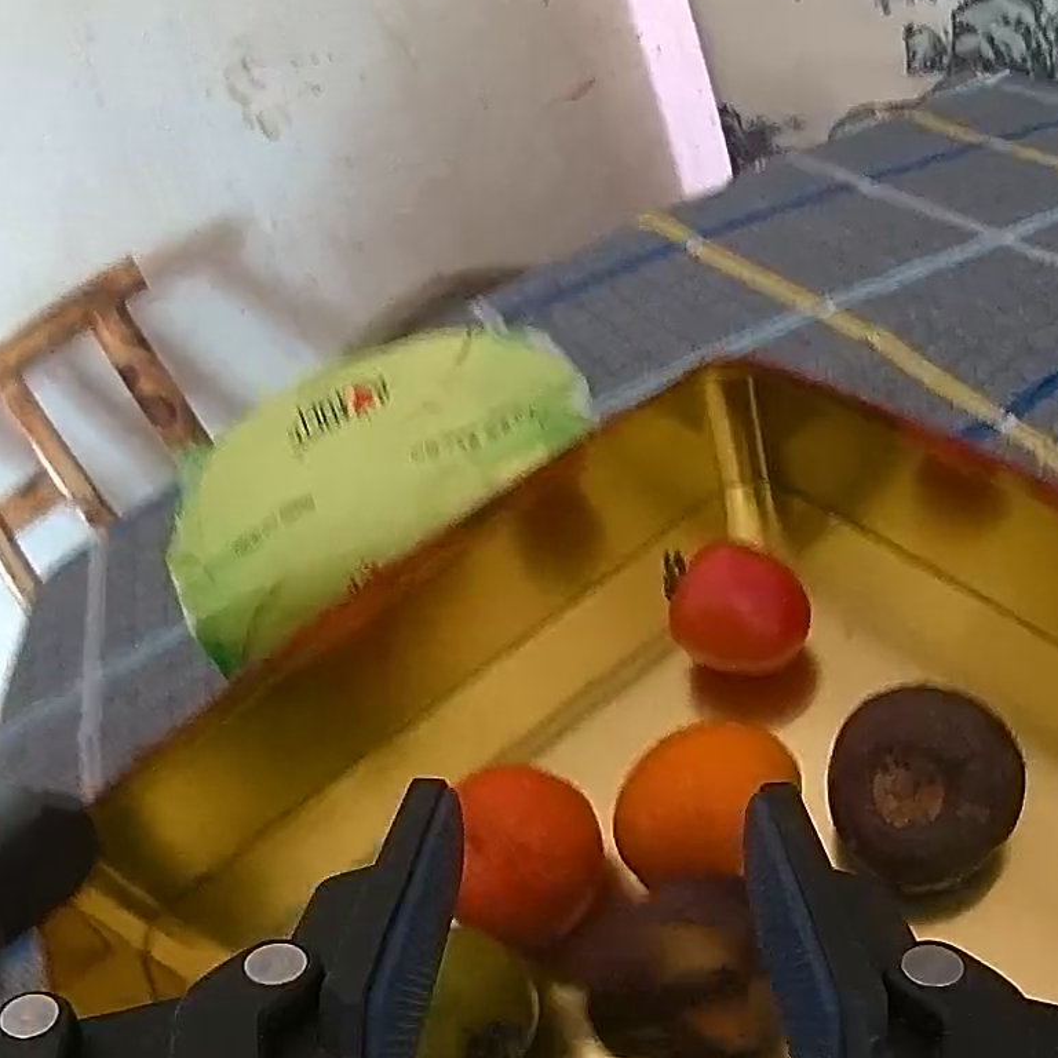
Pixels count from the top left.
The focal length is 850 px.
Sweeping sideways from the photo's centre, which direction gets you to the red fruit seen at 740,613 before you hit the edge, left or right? right
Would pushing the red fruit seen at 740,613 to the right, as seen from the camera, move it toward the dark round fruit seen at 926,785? yes
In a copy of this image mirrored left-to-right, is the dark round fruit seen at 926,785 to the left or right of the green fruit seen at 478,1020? left
